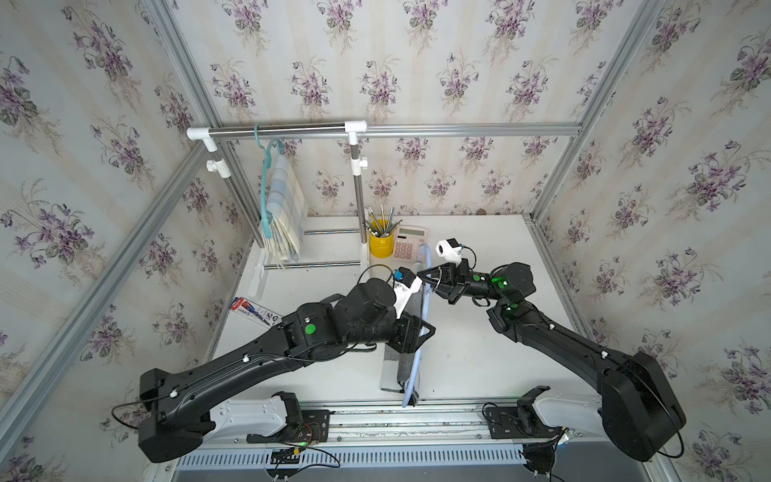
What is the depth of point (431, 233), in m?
1.168
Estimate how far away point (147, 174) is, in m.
0.710
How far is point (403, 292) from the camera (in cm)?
55.9
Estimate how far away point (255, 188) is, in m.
1.164
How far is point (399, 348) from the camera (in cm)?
52.7
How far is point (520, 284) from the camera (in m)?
0.565
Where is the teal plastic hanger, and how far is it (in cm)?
(268, 216), 77.5 cm
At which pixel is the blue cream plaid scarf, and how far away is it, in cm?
(287, 212), 84.9 cm
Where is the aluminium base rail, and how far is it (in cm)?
(408, 433), 73.6 cm
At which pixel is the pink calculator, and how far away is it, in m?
(407, 239), 1.125 m
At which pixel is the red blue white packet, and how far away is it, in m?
(244, 307), 0.947 m
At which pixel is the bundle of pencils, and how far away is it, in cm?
(382, 226), 107.0 cm
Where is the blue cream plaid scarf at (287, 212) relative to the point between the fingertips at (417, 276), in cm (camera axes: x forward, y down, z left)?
21.0, -16.1, 35.5
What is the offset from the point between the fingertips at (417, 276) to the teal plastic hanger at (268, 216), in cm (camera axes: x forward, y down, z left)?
13.6, -14.3, 38.0
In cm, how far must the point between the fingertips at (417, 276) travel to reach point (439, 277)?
6.3
